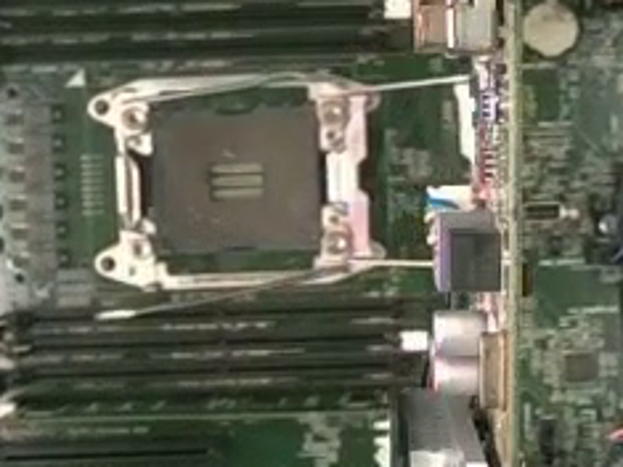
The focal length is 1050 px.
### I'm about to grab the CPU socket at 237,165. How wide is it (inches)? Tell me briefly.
The CPU socket at 237,165 is roughly 3.4 inches across.

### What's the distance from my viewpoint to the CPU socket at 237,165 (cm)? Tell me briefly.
The estimated depth of the CPU socket at 237,165 from the camera is 37.3 centimeters.

